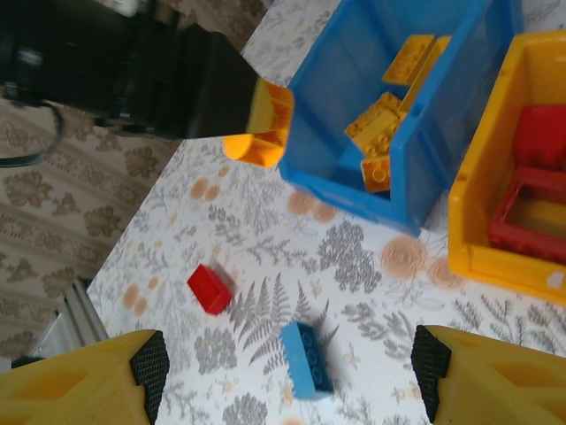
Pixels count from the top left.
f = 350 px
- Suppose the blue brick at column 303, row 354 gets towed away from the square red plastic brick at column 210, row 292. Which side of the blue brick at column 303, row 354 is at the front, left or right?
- Right
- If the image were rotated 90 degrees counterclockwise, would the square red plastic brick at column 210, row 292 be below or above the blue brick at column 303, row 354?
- Below
